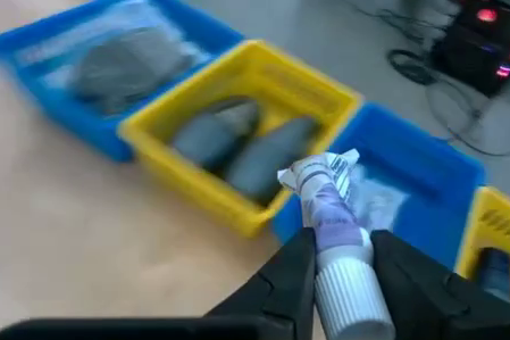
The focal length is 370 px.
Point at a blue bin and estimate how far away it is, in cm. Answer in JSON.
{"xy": [409, 159], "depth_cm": 30.7}
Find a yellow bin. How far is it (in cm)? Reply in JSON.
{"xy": [255, 71], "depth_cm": 32.9}
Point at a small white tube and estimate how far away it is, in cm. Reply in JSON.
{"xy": [359, 326], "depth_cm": 7.5}
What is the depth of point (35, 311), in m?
0.202
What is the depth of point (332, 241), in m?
0.094
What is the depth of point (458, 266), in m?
0.229
